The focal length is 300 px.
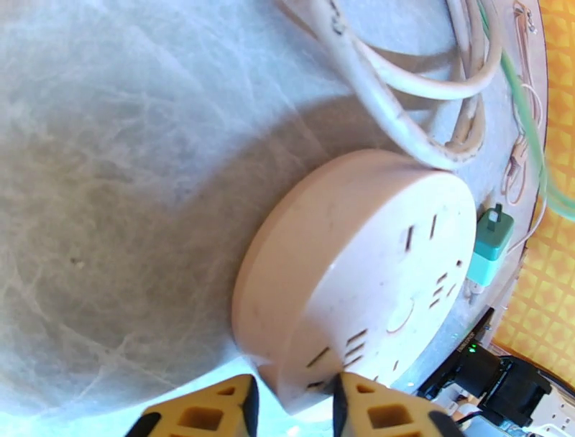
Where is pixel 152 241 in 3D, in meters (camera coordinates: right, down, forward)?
(-0.033, 0.003, 0.068)

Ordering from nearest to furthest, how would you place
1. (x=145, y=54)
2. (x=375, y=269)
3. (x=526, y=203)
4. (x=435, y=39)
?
(x=145, y=54) → (x=375, y=269) → (x=435, y=39) → (x=526, y=203)

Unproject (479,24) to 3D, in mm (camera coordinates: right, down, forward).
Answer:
(95, -103, 96)

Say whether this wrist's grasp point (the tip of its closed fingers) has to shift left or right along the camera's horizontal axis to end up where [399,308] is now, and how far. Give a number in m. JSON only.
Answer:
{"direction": "right", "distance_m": 0.033}

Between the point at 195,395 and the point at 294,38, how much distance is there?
10.0cm

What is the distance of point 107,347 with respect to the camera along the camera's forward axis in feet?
0.227

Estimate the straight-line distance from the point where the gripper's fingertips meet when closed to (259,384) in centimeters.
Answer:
3.0

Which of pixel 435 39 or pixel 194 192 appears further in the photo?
pixel 435 39

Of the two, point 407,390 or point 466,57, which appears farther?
point 407,390

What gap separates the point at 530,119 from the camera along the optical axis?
0.228 meters

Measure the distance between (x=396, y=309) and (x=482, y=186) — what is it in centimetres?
14.3

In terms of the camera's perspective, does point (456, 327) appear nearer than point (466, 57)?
No

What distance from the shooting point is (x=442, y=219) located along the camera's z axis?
8.6 centimetres

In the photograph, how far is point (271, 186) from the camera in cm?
8.2

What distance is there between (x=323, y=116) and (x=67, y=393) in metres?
0.119

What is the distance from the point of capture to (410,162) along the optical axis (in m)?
0.079

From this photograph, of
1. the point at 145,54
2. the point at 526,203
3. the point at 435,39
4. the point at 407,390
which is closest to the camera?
the point at 145,54

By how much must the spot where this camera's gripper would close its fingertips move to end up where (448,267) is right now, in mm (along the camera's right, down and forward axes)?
(59, -34, 14)

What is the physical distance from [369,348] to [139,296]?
0.234ft

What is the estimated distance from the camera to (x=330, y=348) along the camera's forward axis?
3.00 inches

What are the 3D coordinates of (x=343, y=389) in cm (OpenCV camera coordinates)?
(1.5, 4.5, 7.6)

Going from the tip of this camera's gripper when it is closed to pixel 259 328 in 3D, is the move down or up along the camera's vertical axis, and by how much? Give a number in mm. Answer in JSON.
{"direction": "up", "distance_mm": 24}

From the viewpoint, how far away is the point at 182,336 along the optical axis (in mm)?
83

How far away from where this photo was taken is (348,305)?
73 millimetres

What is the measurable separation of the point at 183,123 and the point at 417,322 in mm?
106

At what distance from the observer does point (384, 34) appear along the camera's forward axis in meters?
0.083
